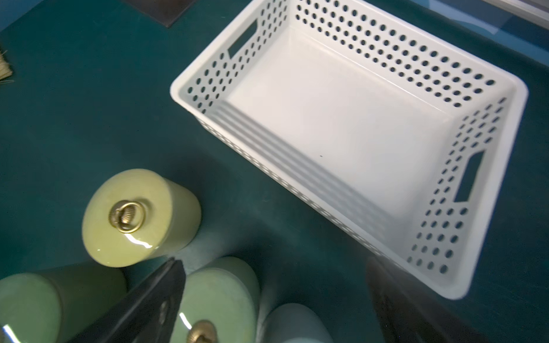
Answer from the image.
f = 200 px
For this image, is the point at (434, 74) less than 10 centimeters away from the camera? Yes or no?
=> no
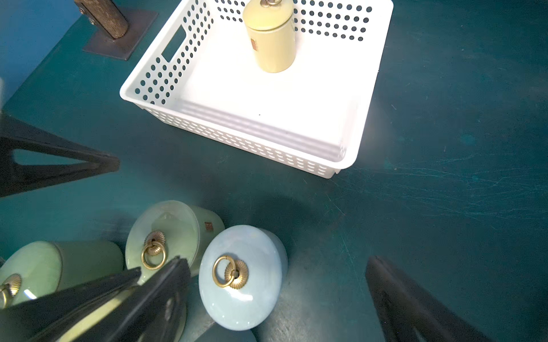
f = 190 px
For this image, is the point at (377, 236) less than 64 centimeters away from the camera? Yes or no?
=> yes
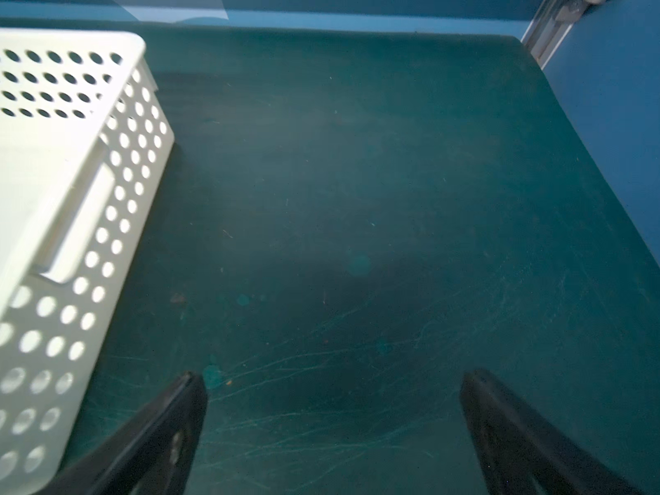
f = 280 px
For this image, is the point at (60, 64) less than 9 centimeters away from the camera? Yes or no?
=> no
